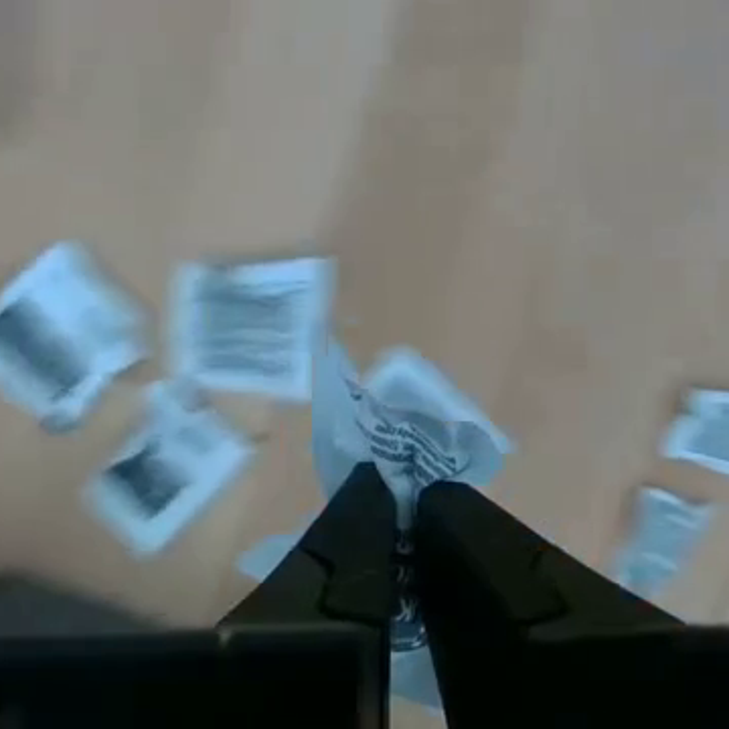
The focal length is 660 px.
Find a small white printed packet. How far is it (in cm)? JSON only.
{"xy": [55, 335], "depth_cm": 22.7}
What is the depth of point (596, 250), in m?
0.225
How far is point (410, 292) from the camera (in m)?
0.227
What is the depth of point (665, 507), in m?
0.243
